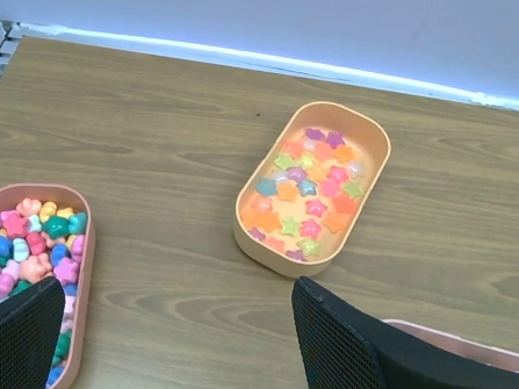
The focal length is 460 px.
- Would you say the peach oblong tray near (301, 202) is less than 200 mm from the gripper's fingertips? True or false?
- False
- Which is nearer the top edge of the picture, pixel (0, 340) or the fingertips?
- The fingertips
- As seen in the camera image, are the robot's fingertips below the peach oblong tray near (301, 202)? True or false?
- True
